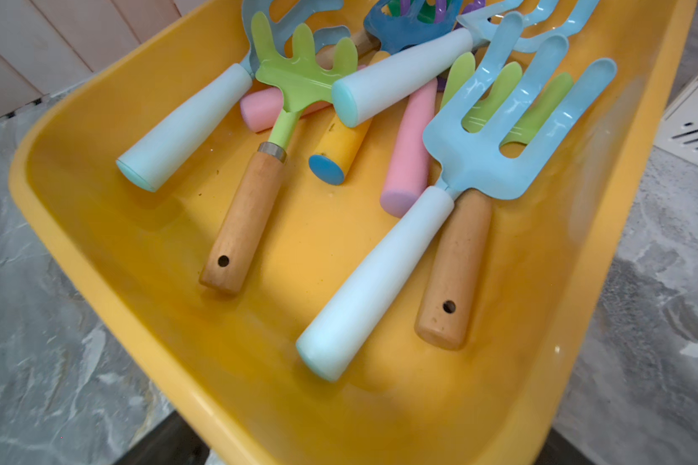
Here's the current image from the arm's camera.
The estimated distance from the wooden handles at column 247, row 221 to the glossy pale blue rake at column 478, row 160 is 0.123 m.
Physically, the wooden handles are about 0.083 m in length.
The estimated depth of the wooden handles from the camera is 0.149 m.
In camera coordinates, the glossy pale blue rake has a depth of 0.142 m.
